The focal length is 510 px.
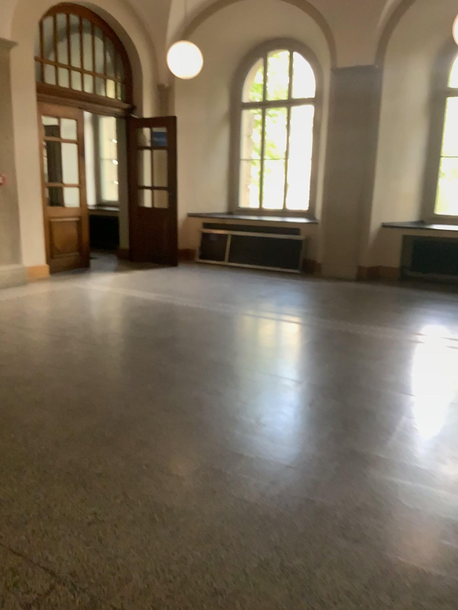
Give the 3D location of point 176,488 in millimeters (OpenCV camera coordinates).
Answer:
(-253, 936, 2520)

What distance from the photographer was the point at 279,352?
456 cm

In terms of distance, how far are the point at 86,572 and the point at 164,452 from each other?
920 mm

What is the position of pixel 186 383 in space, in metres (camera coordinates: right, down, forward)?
(-0.31, 0.64, 3.82)

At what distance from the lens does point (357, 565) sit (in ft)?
6.70

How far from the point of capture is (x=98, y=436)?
9.88 ft

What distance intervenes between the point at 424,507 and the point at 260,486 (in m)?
0.78

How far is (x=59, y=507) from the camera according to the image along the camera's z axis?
2346 mm

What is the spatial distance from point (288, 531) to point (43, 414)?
1816 millimetres

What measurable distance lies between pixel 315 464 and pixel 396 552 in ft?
2.32

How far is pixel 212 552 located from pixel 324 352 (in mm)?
2752

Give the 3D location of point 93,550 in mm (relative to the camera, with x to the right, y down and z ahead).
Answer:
(-549, 1026, 2084)

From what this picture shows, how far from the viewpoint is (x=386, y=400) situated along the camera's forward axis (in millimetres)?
3611

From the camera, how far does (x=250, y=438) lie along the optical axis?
3.04 metres

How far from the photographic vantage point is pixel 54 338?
4.78 m

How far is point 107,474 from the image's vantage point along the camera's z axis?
262 cm

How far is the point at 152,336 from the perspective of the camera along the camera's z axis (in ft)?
16.0
